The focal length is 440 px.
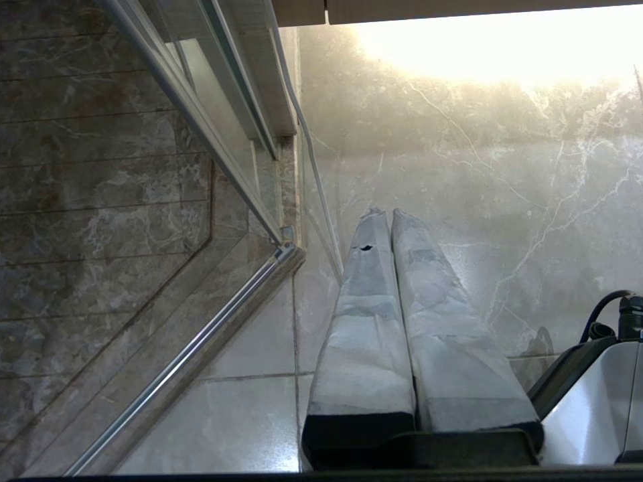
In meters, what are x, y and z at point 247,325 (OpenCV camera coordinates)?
(-0.102, 0.113, 0.585)

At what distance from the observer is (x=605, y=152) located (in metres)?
0.655

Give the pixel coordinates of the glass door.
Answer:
(209, 101)

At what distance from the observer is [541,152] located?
2.145ft

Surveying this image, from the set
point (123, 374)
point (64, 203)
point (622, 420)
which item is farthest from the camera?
point (64, 203)

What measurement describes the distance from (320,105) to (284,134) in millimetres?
98

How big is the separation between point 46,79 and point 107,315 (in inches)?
15.22

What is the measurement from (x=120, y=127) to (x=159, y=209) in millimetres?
149

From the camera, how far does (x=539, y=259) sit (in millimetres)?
609

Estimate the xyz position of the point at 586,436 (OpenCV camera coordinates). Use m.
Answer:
(0.216, 0.161, 0.337)

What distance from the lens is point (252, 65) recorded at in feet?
1.541

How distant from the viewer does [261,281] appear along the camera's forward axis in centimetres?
56.8

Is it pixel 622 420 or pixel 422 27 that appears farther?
pixel 422 27

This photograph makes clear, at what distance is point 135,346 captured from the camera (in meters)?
0.562

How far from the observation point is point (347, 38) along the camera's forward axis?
70.8cm

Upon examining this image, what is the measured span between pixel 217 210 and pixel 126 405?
0.272 metres

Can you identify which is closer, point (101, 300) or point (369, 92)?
point (101, 300)

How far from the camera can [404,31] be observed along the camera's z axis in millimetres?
712
